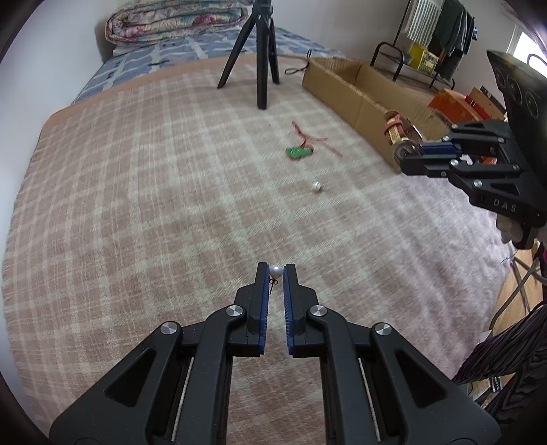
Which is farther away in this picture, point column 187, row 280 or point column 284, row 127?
point column 284, row 127

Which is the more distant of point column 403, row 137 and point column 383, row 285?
point column 383, row 285

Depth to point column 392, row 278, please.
17.8 cm

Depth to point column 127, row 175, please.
20.0 cm

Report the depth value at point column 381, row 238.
19.9 cm

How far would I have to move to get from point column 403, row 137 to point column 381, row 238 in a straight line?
10.6 cm

